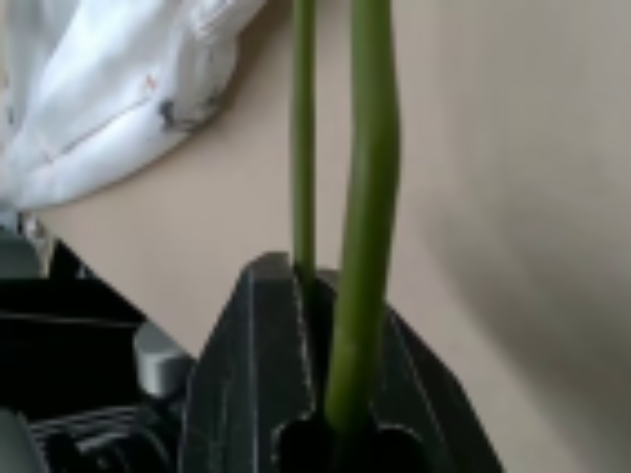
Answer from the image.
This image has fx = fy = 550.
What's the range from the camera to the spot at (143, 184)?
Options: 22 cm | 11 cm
22 cm
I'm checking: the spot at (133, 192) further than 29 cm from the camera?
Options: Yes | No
No
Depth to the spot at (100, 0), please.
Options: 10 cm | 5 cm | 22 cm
22 cm
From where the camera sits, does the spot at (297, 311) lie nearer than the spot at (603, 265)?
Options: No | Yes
Yes
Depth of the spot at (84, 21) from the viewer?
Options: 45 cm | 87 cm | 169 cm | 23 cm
23 cm
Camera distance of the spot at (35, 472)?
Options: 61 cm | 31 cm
31 cm
